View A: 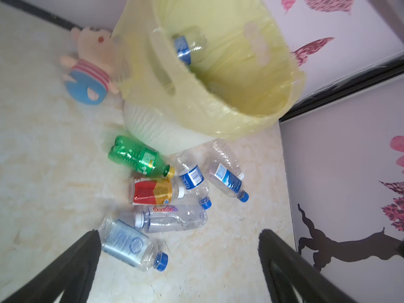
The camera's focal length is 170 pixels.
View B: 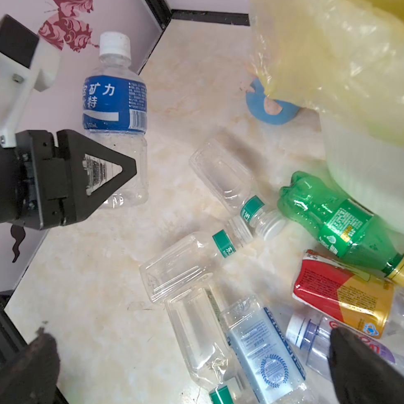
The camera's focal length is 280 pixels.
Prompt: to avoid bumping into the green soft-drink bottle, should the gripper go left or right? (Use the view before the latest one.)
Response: Right.

